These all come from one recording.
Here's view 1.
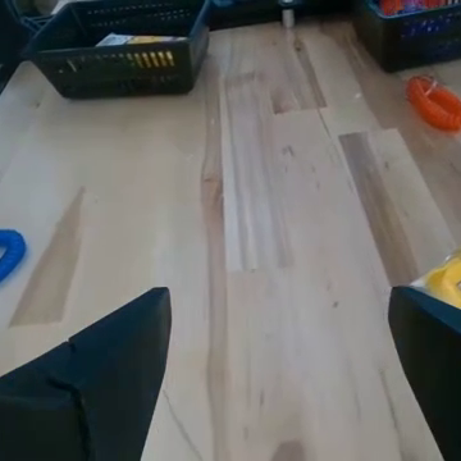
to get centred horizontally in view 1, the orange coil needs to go left.
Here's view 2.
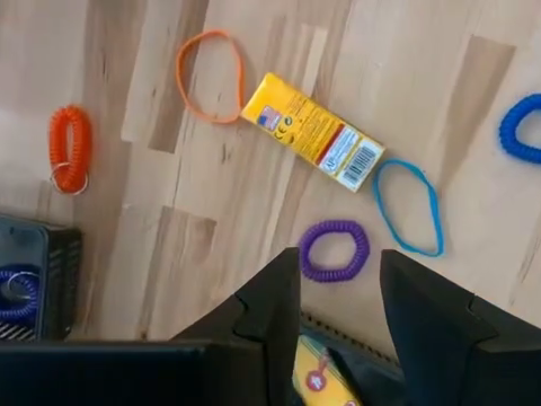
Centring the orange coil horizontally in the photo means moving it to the right.
